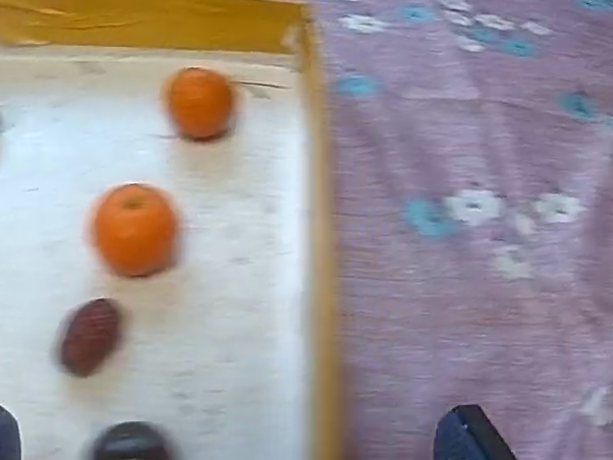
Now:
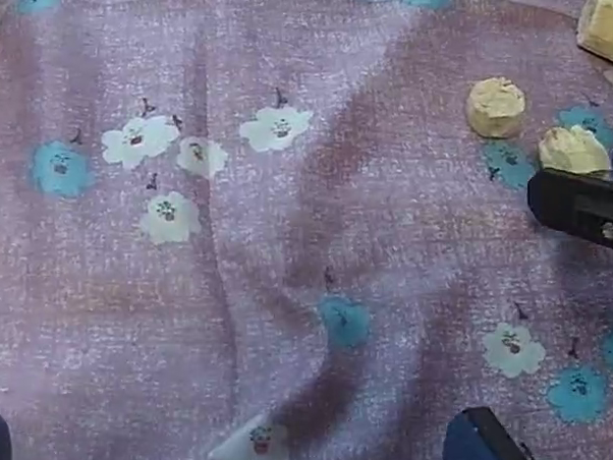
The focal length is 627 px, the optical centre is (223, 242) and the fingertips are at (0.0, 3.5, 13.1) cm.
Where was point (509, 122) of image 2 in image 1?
out of view
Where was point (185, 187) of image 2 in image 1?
[519, 242]
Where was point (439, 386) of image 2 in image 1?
out of view
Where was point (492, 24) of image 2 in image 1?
out of view
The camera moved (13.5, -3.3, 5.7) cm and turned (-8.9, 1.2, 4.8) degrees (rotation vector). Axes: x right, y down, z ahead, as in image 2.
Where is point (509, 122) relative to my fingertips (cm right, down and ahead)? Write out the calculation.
Same point in image 1: out of view, so can't triangulate
Depth by eye ~ 20.6 cm
Right of the camera ~ 10.3 cm
Down from the camera ~ -4.3 cm
Offset = (right, down, depth) - fingertips = (10.3, -4.3, 20.6) - (0.0, 3.5, 13.1) = (10.3, -7.8, 7.5) cm
Would the fingertips close on that exact spot? no
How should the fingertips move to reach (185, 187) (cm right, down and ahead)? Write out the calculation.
Same point in image 1: (519, 242)
Lens distortion: too large to triangulate
Depth by eye ~ 20.1 cm
Right of the camera = (x - centre x) * depth / focal length = (185 - 223) * 20.1 / 627 = -1.2 cm
Down from the camera = (y - centre y) * depth / focal length = (187 - 242) * 20.1 / 627 = -1.8 cm
Offset = (right, down, depth) - fingertips = (-1.2, -1.8, 20.1) - (0.0, 3.5, 13.1) = (-1.2, -5.3, 7.0) cm
Would the fingertips close on that exact spot? no
